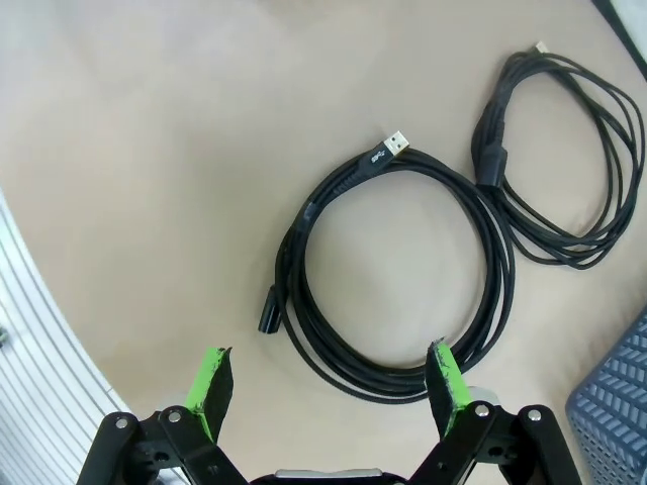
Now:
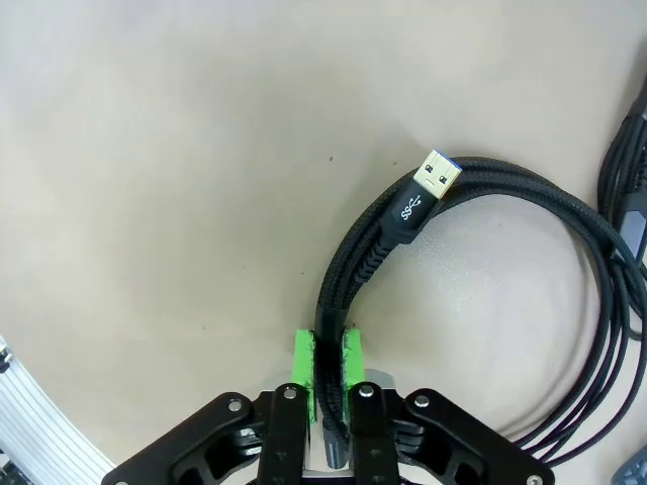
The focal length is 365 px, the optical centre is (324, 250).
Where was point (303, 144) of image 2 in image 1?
[290, 113]
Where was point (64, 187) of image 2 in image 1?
[130, 136]
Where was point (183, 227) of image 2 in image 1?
[213, 160]
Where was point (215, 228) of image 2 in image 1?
[234, 160]
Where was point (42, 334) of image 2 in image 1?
[79, 250]
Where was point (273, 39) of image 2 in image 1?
[276, 58]
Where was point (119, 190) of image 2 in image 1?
[173, 137]
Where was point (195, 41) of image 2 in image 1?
[232, 56]
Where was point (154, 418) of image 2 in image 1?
[161, 316]
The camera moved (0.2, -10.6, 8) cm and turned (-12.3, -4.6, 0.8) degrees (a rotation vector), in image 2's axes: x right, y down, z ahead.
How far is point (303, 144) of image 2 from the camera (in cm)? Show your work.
In image 1: (290, 113)
Lens distortion: too large to triangulate
Depth ≈ 14.2 cm
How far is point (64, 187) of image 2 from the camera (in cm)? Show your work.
In image 1: (130, 136)
Lens distortion: too large to triangulate
Depth ≈ 15.2 cm
